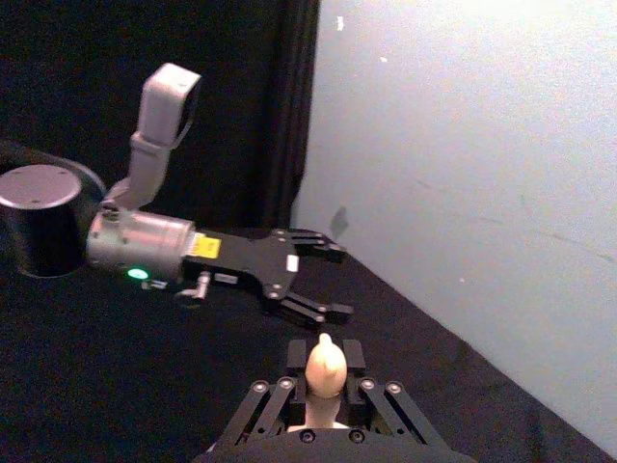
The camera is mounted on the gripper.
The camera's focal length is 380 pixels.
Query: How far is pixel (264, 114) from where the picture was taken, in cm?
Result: 93.0 cm.
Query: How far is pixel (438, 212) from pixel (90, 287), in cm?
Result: 49.7 cm.
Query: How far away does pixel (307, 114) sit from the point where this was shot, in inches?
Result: 36.4 in.
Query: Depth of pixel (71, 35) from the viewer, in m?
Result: 0.718 m.
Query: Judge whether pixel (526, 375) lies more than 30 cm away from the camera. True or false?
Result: True.
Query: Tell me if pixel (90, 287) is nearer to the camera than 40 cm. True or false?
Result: False.
